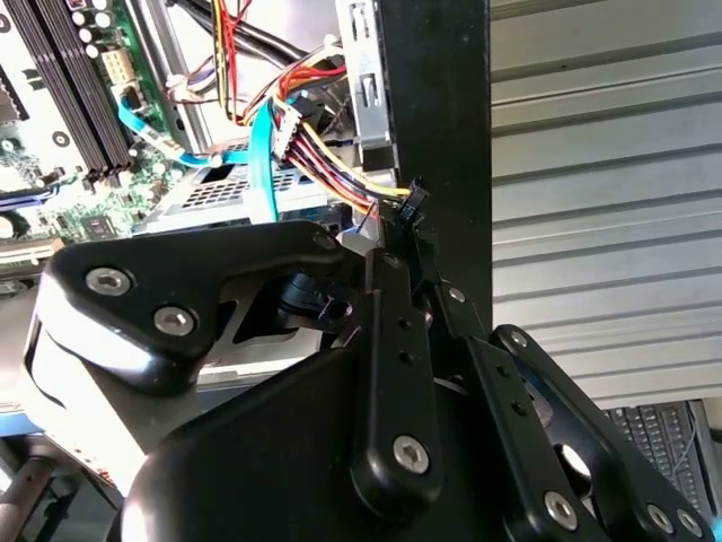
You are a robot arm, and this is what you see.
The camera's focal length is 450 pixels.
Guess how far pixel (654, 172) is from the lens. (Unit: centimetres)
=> 35
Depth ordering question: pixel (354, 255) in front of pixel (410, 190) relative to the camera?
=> Yes
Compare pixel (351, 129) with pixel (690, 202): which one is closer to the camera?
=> pixel (351, 129)
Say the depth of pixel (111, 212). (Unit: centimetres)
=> 35
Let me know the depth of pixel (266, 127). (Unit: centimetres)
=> 16
